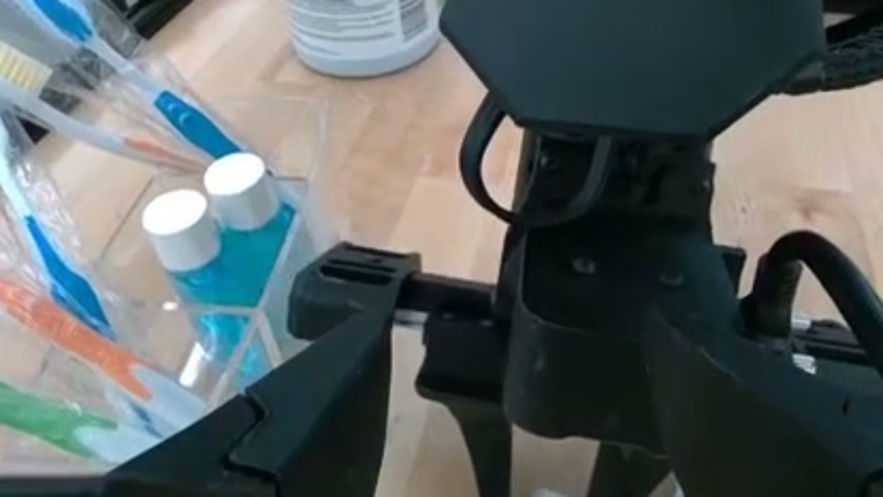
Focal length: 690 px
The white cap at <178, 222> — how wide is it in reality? ~21 millimetres.
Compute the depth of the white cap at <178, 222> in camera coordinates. ~238 millimetres.
